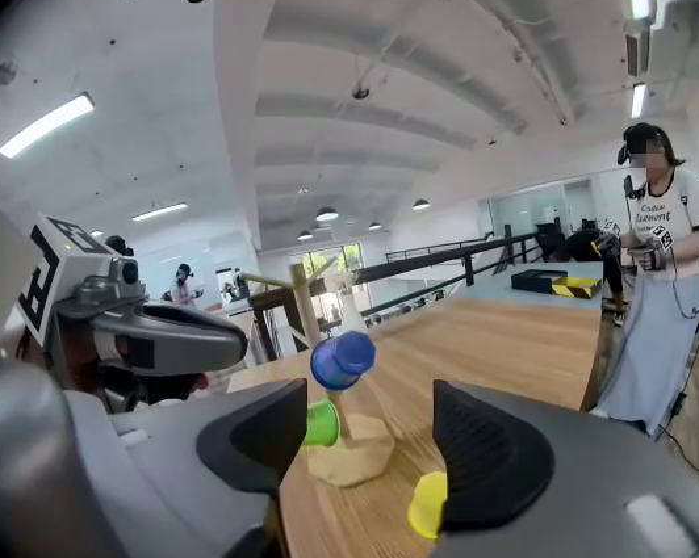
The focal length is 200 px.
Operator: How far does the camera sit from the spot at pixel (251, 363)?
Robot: 116.5 centimetres
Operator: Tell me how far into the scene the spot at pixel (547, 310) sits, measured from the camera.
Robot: 57.1 centimetres
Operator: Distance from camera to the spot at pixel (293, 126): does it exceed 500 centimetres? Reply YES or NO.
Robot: NO
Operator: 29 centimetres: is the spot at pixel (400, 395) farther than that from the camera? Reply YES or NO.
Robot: YES
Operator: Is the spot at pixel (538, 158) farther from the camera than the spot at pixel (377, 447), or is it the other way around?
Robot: the spot at pixel (538, 158)
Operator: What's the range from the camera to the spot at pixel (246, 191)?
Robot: 224.5 centimetres
